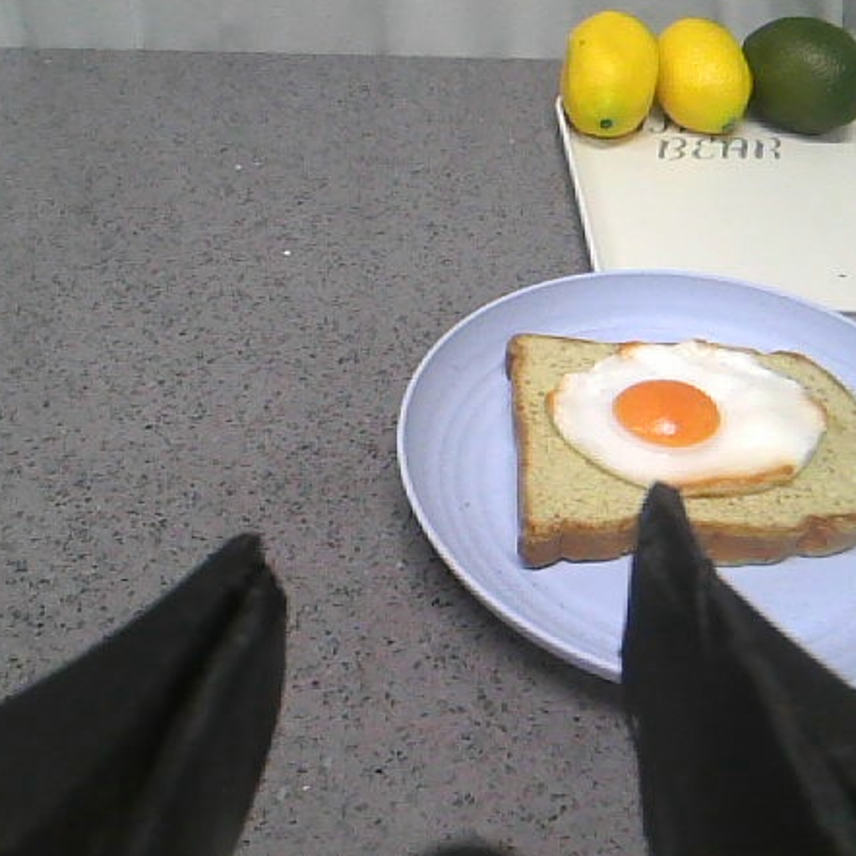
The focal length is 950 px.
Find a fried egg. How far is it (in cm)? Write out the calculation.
Position in the image: (692, 415)
Opposite edges: (550, 418), (824, 418)
Apparent size = 824 - 550 = 274 px
Actual size: about 10.5 cm
Distance = focal length * actual size / apparent size = 950 * 10.5 / 274 = 36.4 cm
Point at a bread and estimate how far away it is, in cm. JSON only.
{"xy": [576, 508], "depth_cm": 34.4}
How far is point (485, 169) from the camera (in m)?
0.59
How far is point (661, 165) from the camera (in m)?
0.59
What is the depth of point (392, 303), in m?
0.48
